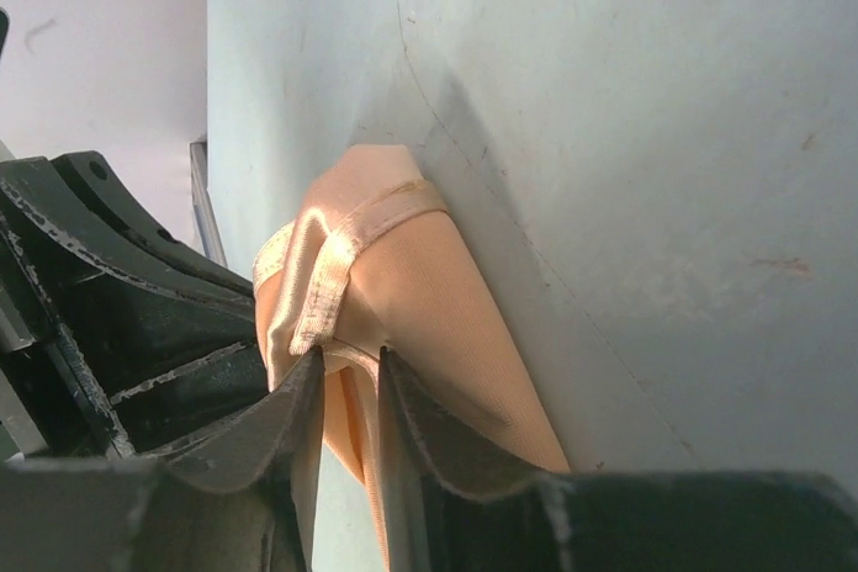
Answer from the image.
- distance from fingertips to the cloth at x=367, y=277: 4.3 centimetres
